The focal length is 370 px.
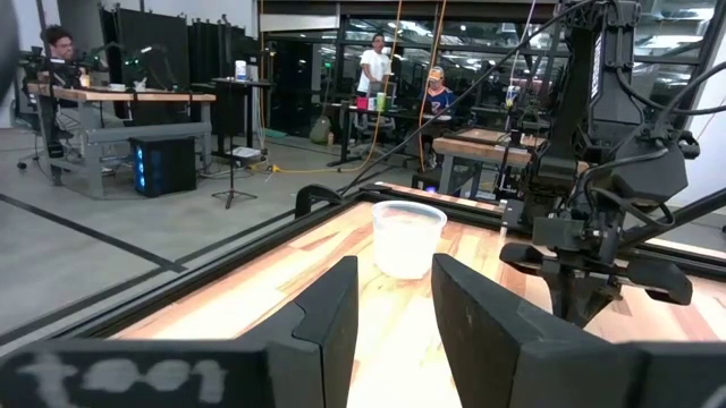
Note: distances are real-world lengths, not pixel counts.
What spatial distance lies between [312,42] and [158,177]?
9.189ft

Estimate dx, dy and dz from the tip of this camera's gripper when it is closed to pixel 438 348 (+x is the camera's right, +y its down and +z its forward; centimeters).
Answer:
(6.5, 12.7, 26.9)

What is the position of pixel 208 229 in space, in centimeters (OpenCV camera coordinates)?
(-110.3, 15.6, 256.5)

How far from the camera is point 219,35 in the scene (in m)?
3.38

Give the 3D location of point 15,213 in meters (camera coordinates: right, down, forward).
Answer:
(-2.430, 0.044, 2.522)

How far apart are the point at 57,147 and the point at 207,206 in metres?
1.52

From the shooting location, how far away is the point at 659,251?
65.9cm

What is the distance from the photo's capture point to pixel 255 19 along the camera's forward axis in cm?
464.6

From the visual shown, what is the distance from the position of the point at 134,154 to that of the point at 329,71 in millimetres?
2724

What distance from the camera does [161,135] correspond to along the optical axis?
3.01 m

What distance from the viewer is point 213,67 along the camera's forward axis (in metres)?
3.46

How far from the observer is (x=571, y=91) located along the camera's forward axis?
59.1 centimetres

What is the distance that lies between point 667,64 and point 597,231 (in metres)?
3.99

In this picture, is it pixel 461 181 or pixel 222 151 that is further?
pixel 222 151

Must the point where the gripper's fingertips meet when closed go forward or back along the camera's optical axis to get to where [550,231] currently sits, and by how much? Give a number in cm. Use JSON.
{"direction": "forward", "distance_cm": 29.5}

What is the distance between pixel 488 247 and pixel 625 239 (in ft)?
0.80

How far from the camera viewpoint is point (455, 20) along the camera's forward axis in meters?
4.17

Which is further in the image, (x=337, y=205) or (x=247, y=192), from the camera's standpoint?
(x=247, y=192)

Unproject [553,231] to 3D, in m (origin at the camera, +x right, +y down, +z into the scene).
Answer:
(0.206, 0.027, 0.402)

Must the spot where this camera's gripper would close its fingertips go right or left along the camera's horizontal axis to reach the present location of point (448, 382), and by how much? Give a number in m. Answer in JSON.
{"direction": "right", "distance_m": 0.066}

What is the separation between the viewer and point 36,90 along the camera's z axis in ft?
9.29

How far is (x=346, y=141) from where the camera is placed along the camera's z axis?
4333 mm

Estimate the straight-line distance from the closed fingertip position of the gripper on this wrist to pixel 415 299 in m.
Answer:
0.37

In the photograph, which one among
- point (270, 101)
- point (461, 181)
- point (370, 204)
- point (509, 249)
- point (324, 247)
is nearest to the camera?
point (509, 249)

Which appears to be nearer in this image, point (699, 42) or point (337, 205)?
point (337, 205)

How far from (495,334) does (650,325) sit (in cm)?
52.2

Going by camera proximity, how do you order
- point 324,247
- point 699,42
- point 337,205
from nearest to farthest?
point 324,247 → point 337,205 → point 699,42
